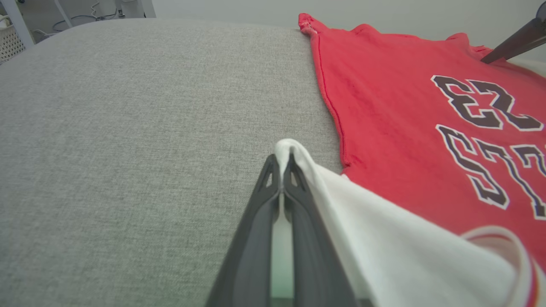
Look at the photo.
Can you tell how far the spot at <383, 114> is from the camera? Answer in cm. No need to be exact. ~17 cm.
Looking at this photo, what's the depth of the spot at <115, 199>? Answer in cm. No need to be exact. ~12 cm.
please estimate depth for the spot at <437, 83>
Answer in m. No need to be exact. ~0.21 m.
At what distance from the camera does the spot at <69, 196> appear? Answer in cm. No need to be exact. ~12 cm.
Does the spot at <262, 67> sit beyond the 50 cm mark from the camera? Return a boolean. False
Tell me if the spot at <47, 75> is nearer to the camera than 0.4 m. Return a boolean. True
